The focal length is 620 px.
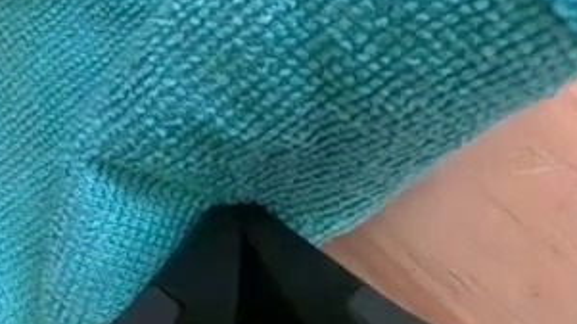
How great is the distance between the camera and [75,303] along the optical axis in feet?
0.402

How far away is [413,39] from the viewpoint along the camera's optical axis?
0.308 feet

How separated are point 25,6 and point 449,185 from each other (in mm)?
92

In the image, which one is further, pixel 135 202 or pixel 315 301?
pixel 135 202

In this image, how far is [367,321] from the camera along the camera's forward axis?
68mm

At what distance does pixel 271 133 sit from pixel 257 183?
0.011 meters

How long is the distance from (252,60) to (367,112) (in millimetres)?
20

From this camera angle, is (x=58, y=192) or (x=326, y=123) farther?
(x=58, y=192)

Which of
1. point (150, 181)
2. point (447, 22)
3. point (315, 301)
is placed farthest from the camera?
point (150, 181)

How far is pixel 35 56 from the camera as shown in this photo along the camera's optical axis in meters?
0.127

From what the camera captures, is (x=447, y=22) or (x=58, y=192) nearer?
(x=447, y=22)

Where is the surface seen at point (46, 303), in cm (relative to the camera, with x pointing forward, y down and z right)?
(12.8, 3.0, -5.1)

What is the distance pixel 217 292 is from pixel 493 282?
0.177 feet

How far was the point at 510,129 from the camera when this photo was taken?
0.106m

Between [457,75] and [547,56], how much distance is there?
0.039 ft

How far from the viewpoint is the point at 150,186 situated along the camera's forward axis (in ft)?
0.372

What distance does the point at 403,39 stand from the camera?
0.309 feet

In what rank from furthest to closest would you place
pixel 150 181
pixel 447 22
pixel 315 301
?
pixel 150 181 > pixel 447 22 > pixel 315 301

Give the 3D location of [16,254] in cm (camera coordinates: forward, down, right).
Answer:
(13.4, 2.1, -6.1)

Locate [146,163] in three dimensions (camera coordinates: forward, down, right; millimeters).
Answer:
(110, 0, -26)

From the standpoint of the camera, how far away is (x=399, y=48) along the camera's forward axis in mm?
95

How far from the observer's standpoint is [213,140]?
10.5 centimetres

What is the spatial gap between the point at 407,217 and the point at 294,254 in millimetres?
32
